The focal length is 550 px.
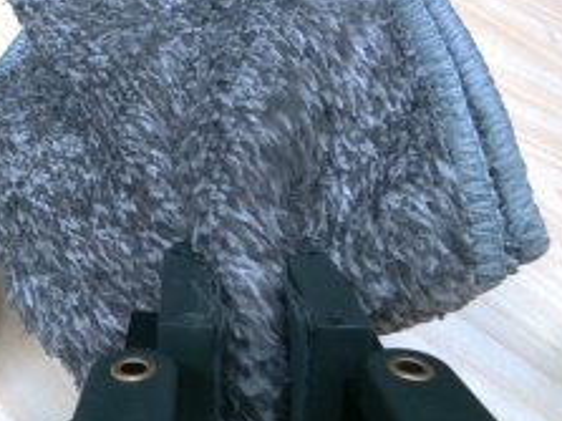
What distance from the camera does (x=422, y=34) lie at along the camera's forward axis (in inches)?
4.56

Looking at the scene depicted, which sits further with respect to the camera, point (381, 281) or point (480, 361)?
point (480, 361)

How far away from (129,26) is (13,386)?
0.422 feet

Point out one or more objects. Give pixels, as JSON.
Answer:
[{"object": "cloth", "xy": [253, 149]}]

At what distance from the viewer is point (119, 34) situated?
0.442ft

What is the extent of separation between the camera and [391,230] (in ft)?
0.335

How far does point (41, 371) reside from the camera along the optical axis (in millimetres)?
181

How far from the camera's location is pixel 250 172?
98mm

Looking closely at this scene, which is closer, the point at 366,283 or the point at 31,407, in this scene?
the point at 366,283

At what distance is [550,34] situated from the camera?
275mm

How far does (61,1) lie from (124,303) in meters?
0.088

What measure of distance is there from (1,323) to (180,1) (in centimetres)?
13.4

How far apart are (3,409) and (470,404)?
165 mm

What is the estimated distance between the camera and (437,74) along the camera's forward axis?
0.362ft

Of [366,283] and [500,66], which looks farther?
[500,66]

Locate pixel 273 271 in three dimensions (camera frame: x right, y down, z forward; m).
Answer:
(-0.002, 0.010, 0.093)

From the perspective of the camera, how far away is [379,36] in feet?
0.385

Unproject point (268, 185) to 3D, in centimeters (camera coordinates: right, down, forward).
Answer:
(-0.3, -0.4, 9.9)
